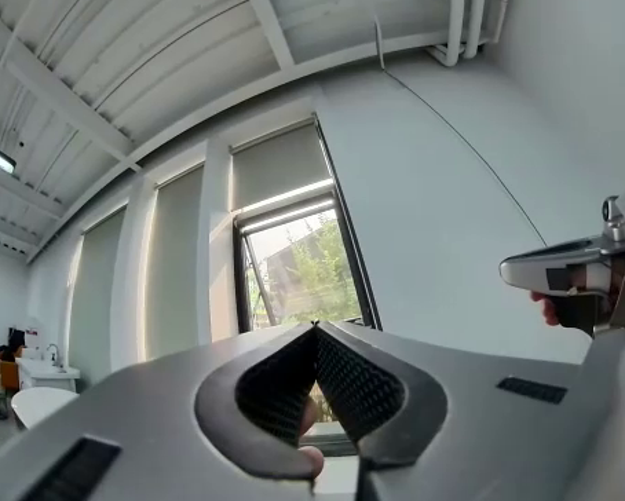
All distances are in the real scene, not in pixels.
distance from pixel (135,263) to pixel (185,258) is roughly 0.52 metres
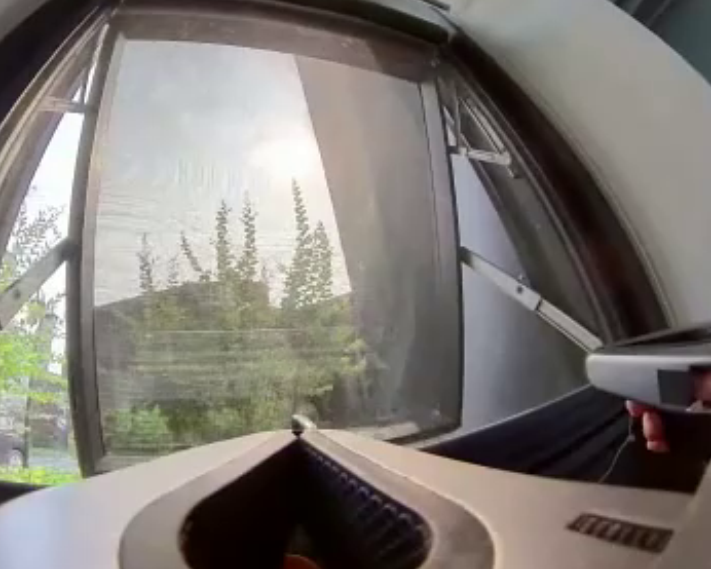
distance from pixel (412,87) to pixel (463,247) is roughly 0.39 metres
